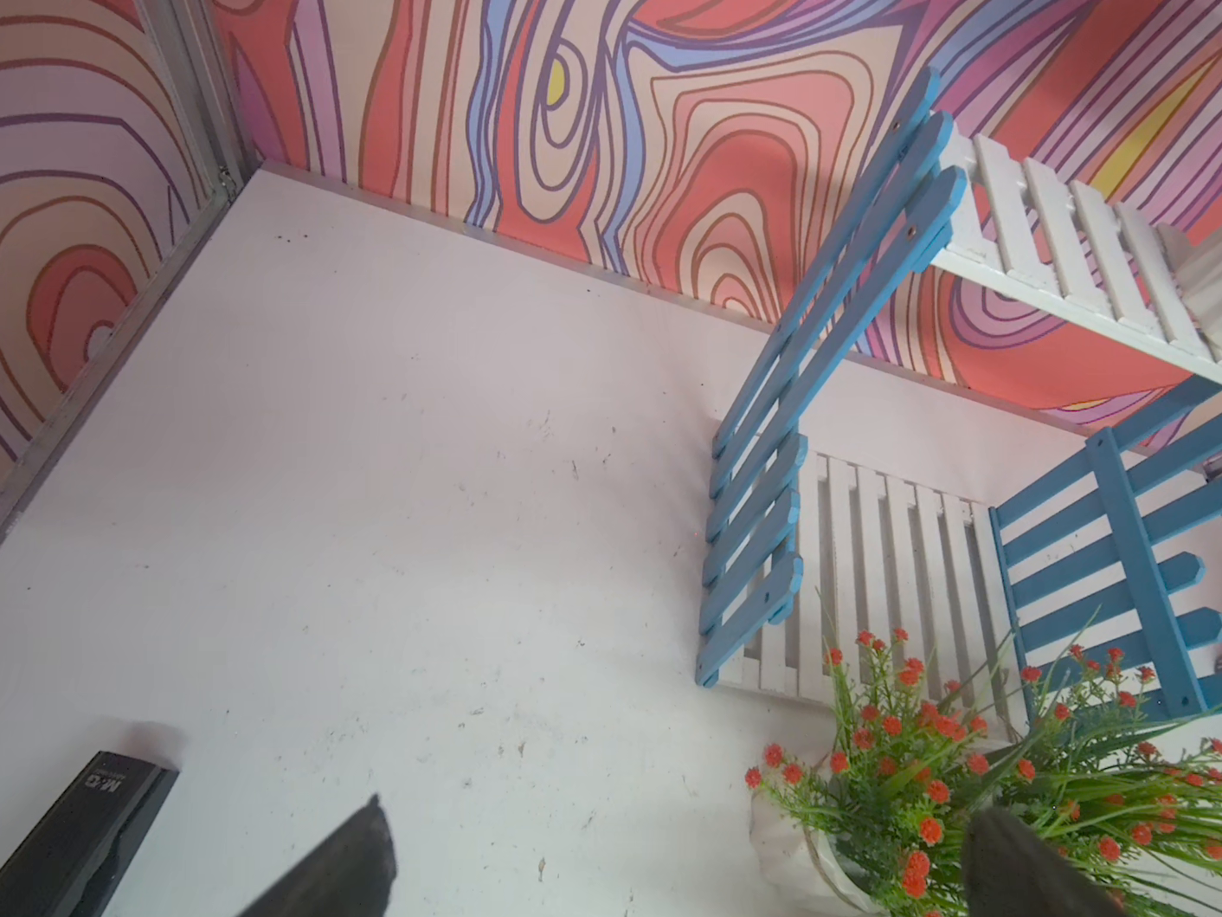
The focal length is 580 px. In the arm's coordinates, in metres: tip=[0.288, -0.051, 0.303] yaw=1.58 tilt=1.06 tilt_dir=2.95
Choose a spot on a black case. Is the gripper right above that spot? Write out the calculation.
Black case: pixel (39, 888)
Spot straight below the gripper: (499, 878)
Offset right in the picture ~ -0.194 m
Offset up in the picture ~ -0.004 m
Picture right, in the arm's axes = (cos(yaw), sin(yaw)) = (cos(1.58), sin(1.58)) = (-0.009, 1.000)
Picture up, in the arm's axes = (-sin(yaw), cos(yaw)) = (-1.000, -0.009)
Move = offset right * picture right + offset up * picture up = -0.194 * (-0.009, 1.000) + (-0.004) * (-1.000, -0.009) = (0.006, -0.194) m
Goal = tip + move = (0.288, -0.051) + (0.006, -0.194) = (0.294, -0.245) m
Distance to move = sqrt(0.006**2 + (-0.194)**2) = 0.194 m
Lined up (within 0.02 m)? 0.194 >= 0.02, so no
